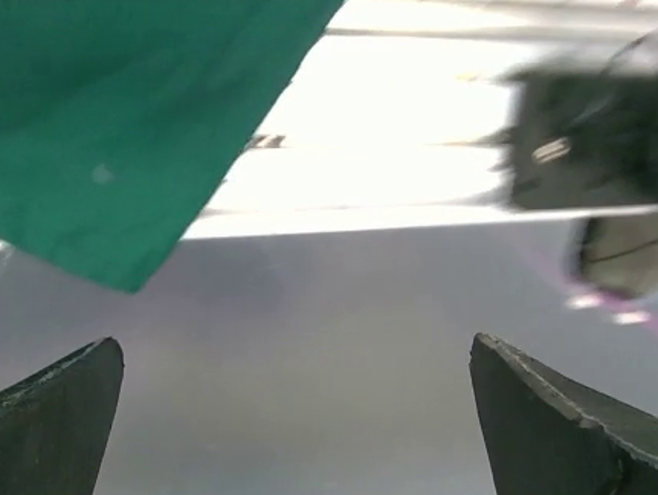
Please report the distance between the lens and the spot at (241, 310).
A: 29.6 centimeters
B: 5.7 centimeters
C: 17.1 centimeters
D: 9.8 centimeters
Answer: A
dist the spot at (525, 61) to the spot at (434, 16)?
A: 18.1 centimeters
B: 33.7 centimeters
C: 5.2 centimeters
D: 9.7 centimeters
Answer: C
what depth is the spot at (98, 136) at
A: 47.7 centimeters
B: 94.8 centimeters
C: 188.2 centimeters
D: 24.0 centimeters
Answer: D
